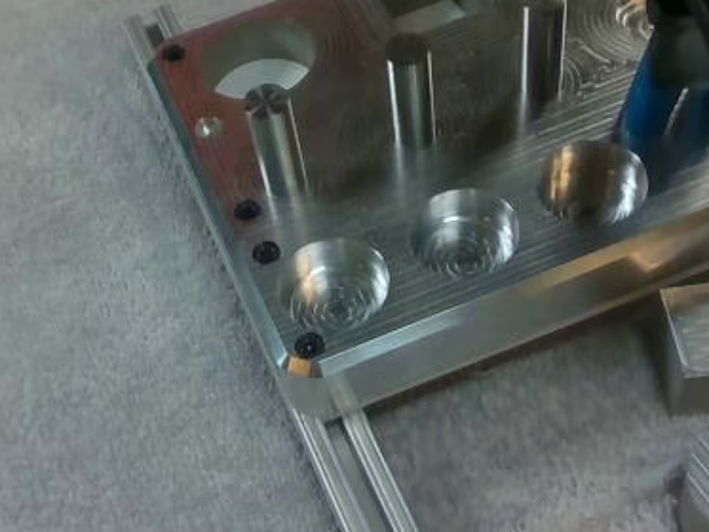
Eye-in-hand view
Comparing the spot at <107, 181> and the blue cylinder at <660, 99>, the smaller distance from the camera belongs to the blue cylinder at <660, 99>.
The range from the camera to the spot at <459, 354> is 16.7 inches.
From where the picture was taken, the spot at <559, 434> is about 17.2 inches away.
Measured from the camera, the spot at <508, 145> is 17.6 inches away.
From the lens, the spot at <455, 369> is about 16.9 inches away.
